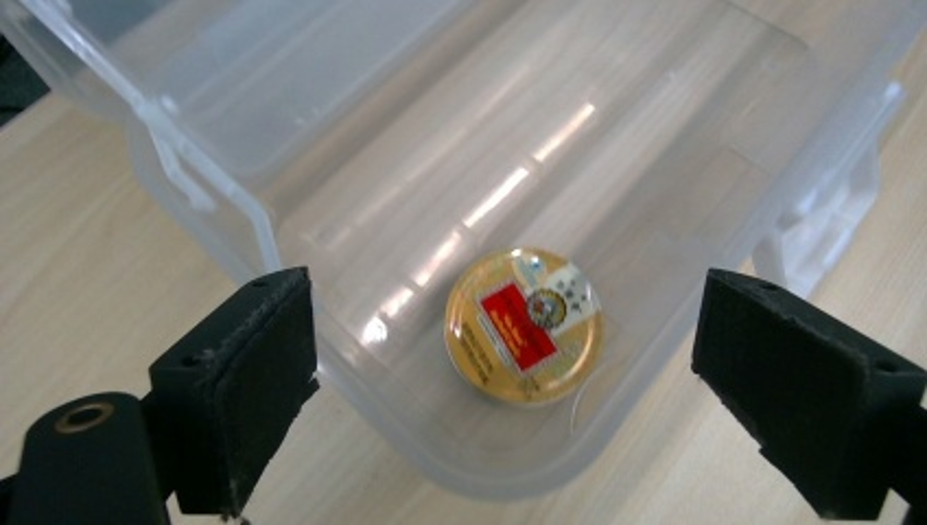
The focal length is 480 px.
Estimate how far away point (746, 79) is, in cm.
27.9
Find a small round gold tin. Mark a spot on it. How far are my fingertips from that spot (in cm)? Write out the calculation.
Where the fingertips would meet: pixel (504, 294), depth ≈ 11.4 cm
Small round gold tin: pixel (521, 324), depth ≈ 20.9 cm
Ahead = object depth - fingertip depth = 20.9 - 11.4 = 9.5 cm
Right of the fingertips ≈ 1.6 cm
Down from the fingertips ≈ 2.0 cm
Distance = √(ahead² + right² + down²) = √(9.5² + 1.6² + 2.0²) = 9.8 cm
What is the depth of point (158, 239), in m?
0.261
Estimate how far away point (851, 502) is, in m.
0.068
